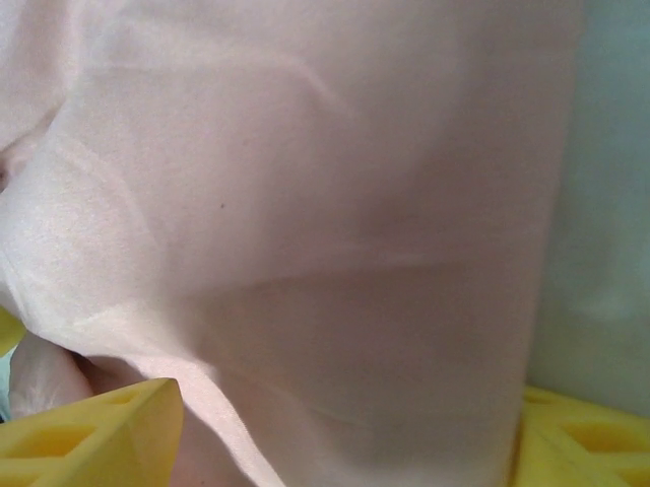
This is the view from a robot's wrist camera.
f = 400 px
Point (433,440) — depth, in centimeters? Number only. 8.2
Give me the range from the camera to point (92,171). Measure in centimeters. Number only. 11.0
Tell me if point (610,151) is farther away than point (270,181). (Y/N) N.
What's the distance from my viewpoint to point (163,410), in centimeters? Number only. 8.3
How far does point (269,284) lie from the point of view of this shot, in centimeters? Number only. 9.5
